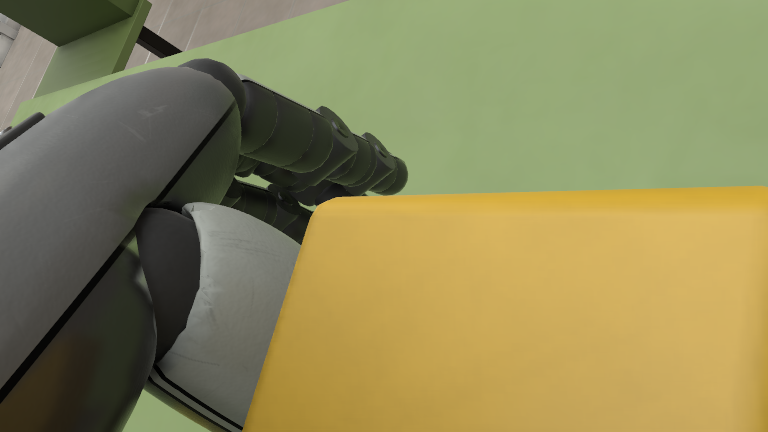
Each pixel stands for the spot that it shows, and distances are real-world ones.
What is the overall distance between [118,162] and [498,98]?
0.284 metres

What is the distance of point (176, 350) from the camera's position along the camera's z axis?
0.246 ft

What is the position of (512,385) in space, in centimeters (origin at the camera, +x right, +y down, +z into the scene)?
(0.8, 1.1, 4.3)

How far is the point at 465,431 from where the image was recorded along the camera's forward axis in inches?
1.71

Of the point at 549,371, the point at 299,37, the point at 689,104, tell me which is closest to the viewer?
the point at 549,371

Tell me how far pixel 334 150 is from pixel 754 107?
7.40 inches

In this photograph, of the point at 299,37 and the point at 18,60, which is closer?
the point at 299,37

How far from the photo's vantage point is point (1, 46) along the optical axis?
4213mm

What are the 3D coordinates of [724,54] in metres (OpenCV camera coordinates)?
(0.138, -0.065, 0.272)

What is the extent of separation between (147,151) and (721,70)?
255 mm

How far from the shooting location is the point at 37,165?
7.2cm

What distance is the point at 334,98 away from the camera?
436 millimetres

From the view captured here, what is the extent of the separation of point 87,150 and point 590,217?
5.9 cm

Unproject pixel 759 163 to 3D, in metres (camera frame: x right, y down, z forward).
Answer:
(0.138, -0.019, 0.246)

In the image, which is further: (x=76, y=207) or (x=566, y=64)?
(x=566, y=64)

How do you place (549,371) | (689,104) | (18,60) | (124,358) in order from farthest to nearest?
(18,60), (689,104), (124,358), (549,371)

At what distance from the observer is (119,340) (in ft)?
0.214

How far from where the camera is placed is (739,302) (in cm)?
3.6

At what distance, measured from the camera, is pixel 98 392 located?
0.062 metres

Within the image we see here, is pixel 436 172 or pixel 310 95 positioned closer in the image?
pixel 436 172

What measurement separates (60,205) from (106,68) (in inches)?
66.88

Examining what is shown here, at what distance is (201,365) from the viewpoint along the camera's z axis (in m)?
0.076
